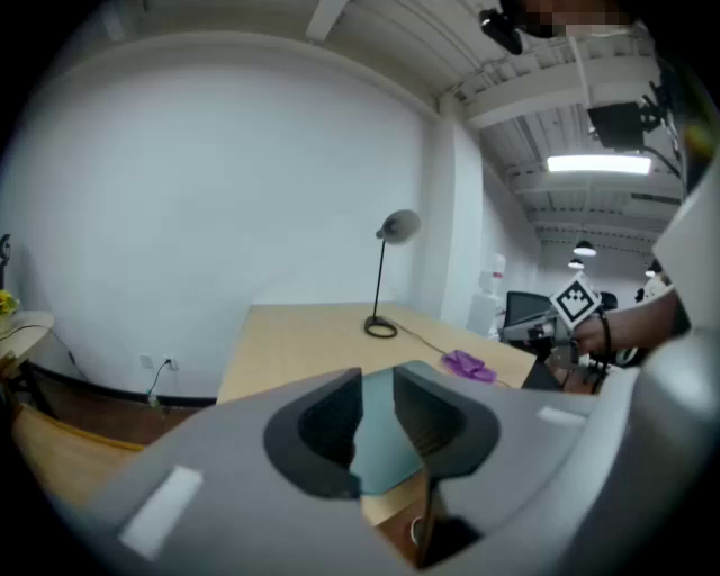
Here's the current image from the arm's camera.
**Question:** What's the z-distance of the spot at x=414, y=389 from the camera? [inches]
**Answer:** 3.2 inches, roughly.

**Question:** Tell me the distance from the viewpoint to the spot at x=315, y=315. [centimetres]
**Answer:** Its depth is about 79.0 centimetres.

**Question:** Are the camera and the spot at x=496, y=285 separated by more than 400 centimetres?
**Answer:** No.

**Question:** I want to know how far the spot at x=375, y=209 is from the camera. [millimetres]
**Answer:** Approximately 1064 millimetres.

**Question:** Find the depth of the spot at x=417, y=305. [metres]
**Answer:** The depth is 1.432 metres.

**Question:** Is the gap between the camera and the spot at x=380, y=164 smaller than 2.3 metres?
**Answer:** Yes.

